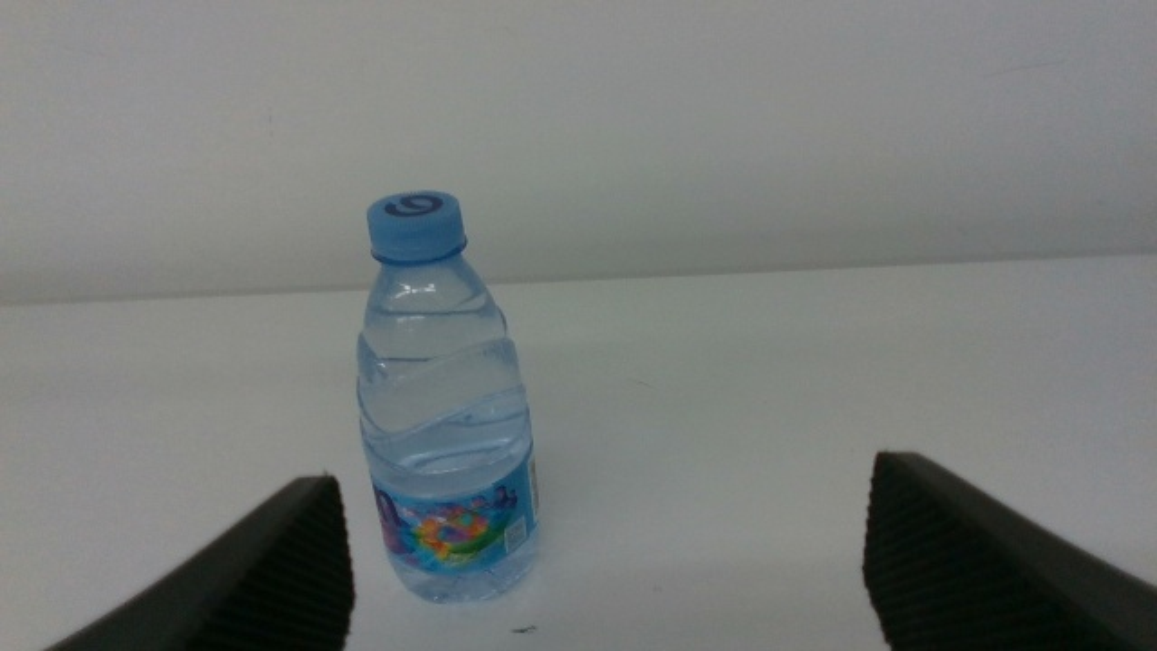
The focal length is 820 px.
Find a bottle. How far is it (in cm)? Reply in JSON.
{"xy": [447, 443], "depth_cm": 29.2}
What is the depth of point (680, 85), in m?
0.582
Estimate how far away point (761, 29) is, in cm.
56.5
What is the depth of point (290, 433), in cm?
43.9
